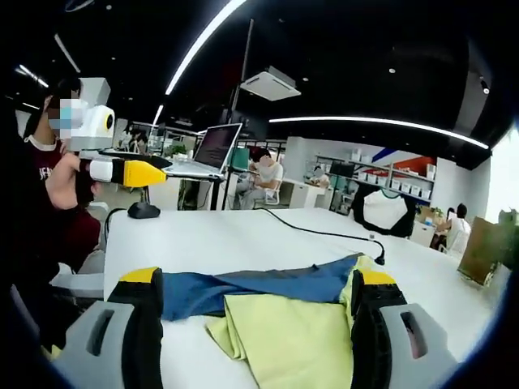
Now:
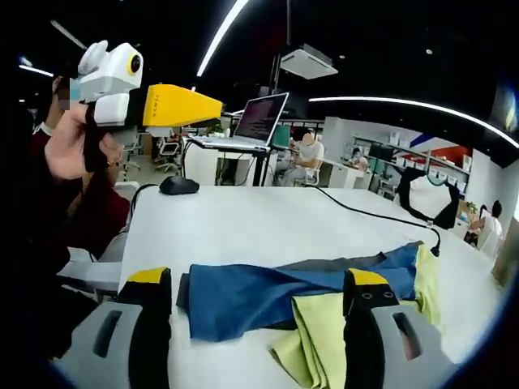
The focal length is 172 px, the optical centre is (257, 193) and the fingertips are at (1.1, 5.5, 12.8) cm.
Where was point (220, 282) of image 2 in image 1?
[172, 283]
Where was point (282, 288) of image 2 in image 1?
[217, 289]
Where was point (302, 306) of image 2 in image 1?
[230, 302]
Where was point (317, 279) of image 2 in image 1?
[248, 284]
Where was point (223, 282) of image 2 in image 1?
[174, 284]
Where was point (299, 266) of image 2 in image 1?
[235, 274]
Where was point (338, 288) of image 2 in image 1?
[266, 291]
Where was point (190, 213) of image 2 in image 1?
[155, 234]
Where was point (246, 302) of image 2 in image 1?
[189, 297]
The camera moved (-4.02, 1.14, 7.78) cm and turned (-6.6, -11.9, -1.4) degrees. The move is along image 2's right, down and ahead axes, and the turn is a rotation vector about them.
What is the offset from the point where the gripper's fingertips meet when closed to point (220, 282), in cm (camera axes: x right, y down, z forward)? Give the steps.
In image 1: (172, 283)
Lens distortion: too large to triangulate
Estimated depth ~ 15.4 cm
Right of the camera ~ -3.7 cm
Down from the camera ~ 9.0 cm
Offset = (right, down, depth) - fingertips = (-3.7, 9.0, 15.4) - (1.1, 5.5, 12.8) = (-4.8, 3.5, 2.6) cm
Would closing now pinch that exact spot? no
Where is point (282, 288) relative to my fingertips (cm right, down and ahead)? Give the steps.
In image 1: (217, 289)
Lens distortion: too large to triangulate
Estimated depth ~ 15.5 cm
Right of the camera ~ 2.6 cm
Down from the camera ~ 9.7 cm
Offset = (right, down, depth) - fingertips = (2.6, 9.7, 15.5) - (1.1, 5.5, 12.8) = (1.5, 4.2, 2.7) cm
Would closing now pinch that exact spot? no
